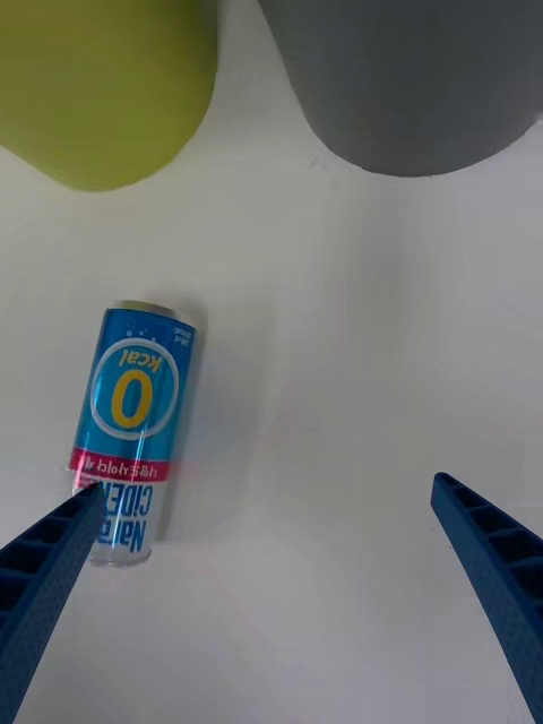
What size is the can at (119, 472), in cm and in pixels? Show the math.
Physical size ~ 13.1 cm
Edge pixels: (100, 565), (155, 307)
Size in pixels = sqrt((155 - 100)**2 + (565 - 307)**2) = 264 px
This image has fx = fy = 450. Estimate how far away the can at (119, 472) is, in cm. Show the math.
Depth = focal length * physical size / size in pixels = 450 * 13.1 / 264 = 22.3 cm
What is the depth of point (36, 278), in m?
0.314
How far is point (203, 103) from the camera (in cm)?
29.8
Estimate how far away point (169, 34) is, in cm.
24.4
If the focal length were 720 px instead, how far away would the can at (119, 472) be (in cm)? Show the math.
Depth = focal length * physical size / size in pixels = 720 * 13.1 / 264 = 35.7 cm
